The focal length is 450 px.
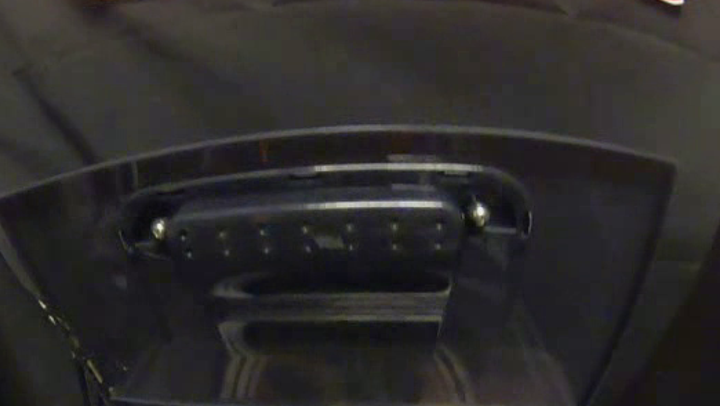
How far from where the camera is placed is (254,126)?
55.6 centimetres

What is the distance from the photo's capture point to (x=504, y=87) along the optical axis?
0.504 m

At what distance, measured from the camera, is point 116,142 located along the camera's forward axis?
575mm

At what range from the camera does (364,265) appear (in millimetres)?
212

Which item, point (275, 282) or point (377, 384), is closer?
point (275, 282)

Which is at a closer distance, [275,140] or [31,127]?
[275,140]

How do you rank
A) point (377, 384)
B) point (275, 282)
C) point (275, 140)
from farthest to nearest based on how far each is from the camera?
point (377, 384) → point (275, 282) → point (275, 140)

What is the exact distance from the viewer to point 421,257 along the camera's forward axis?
20.8 centimetres

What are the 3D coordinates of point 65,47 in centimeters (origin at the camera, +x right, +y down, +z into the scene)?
(-37.6, -29.0, 49.5)

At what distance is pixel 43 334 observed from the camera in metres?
0.614

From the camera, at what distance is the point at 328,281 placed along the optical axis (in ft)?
0.719

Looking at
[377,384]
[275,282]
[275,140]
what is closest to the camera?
[275,140]

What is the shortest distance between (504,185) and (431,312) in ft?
0.291

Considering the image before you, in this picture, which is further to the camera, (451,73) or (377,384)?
(451,73)

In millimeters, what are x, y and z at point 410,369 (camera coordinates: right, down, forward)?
(35, 114, 256)

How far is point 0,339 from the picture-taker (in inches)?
21.60

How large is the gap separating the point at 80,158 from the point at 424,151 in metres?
0.598

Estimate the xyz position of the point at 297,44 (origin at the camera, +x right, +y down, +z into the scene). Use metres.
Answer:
(-0.060, -0.221, 0.498)

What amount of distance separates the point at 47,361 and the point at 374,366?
0.722m

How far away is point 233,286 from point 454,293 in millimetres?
117

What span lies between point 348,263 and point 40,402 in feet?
2.724

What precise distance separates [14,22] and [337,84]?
48.5 centimetres

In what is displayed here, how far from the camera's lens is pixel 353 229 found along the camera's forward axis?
201 mm
